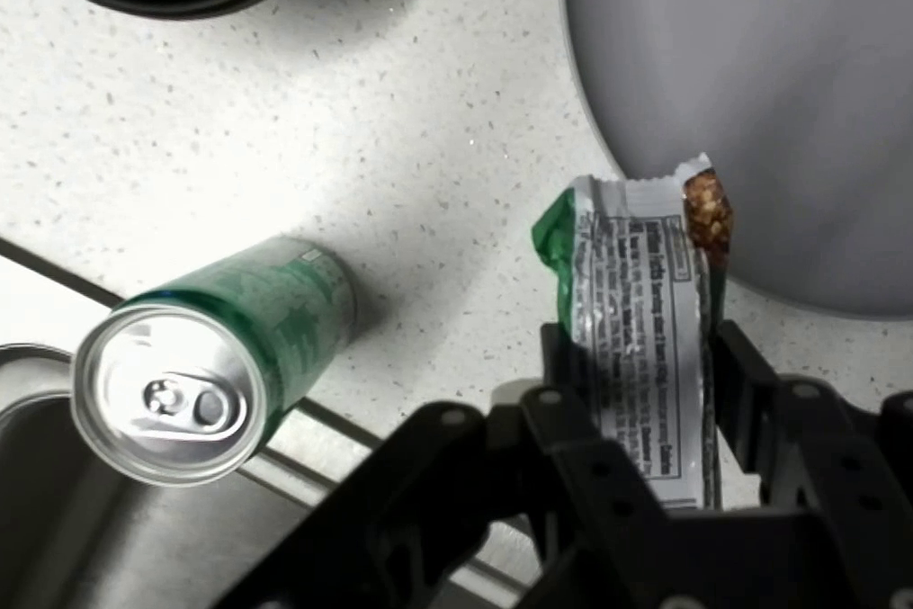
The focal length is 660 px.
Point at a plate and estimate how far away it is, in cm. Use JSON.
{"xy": [839, 158], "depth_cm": 25.9}
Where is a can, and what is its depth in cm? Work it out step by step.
Pixel: (290, 309)
Edge pixels: (182, 275), (257, 450)
Span in pixels = √((257 − 182)² + (450 − 275)²) = 190 px
True span ≈ 5.5 cm
Distance from the camera = focal length × true span / span in pixels = 660 × 5.5 / 190 = 19.1 cm
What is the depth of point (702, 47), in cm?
25.0
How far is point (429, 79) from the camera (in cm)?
25.8
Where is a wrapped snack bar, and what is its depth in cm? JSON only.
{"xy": [638, 275], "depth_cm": 15.6}
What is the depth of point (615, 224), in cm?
16.2
